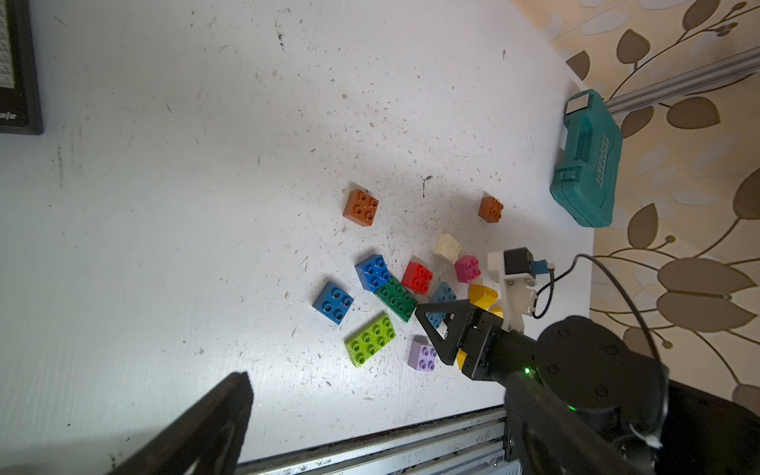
Along the direction of approach, how far does the blue brick at (333,302) lie ahead of the tips, in metres?
0.166
Find the left/right offset of the green long brick at (376,335) relative to the tips of the gripper. (Unit: metres) Positive means right.
-0.003
Sideways adjustment for the blue brick at (333,302), in metres? Count right as positive.
-0.049
